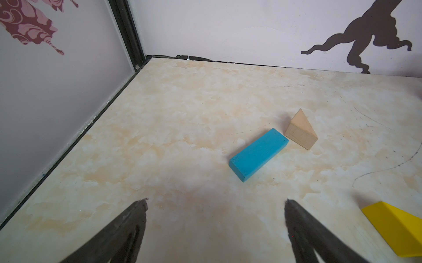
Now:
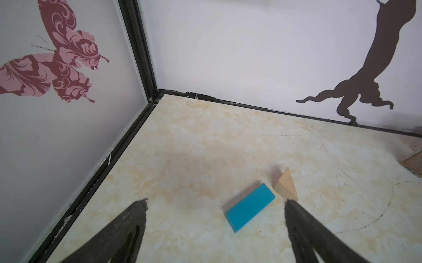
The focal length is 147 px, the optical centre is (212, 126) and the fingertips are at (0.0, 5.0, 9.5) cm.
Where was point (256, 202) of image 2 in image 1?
[266, 147]
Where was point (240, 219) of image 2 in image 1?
[248, 165]
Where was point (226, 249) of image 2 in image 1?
[233, 199]
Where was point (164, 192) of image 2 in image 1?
[153, 147]
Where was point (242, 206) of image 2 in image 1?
[249, 152]
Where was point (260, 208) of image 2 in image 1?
[272, 152]
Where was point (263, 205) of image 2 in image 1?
[274, 149]
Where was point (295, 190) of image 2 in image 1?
[312, 129]
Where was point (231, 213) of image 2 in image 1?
[237, 160]
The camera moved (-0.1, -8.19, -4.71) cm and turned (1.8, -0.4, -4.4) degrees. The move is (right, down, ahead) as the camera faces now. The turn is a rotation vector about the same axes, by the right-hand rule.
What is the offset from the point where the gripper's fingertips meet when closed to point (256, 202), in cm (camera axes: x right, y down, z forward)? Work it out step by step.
In image 1: (266, 147)
Lens distortion: small, but non-square pixels can throw off triangulation
Depth ≈ 25.0 cm
Right of the camera ≈ 7.5 cm
Down from the camera ≈ 12.1 cm
Offset = (right, down, depth) - fingertips = (7.5, 12.1, 25.0) - (0.0, 5.0, 9.5) = (7.5, 7.1, 15.5) cm
Between the fingers? no
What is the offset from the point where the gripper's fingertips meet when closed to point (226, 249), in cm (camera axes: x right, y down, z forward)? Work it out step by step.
In image 1: (233, 199)
Lens distortion: small, but non-square pixels can throw off triangulation
Depth ≈ 21.6 cm
Right of the camera ≈ 2.1 cm
Down from the camera ≈ 16.9 cm
Offset = (right, down, depth) - fingertips = (2.1, 16.9, 21.6) - (0.0, 5.0, 9.5) = (2.1, 11.9, 12.1) cm
Between the fingers? no
